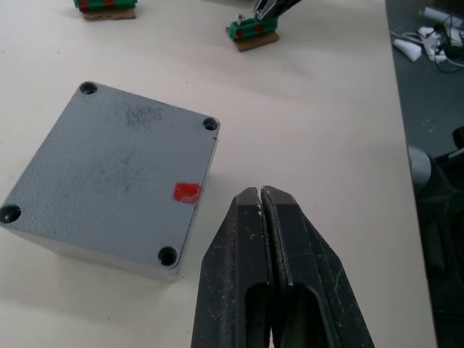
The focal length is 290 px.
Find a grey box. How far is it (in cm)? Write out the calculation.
Location: (106, 193)
Edges: (35, 154), (197, 204)
Span in pixels = √((197 − 35)² + (204 − 154)²) = 170 px
True span ≈ 7.1 cm
Depth = focal length × true span ÷ span in pixels = 290 × 7.1 ÷ 170 = 12.1 cm
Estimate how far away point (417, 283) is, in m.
0.187
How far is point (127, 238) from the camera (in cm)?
11.0
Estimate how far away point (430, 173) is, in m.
0.364
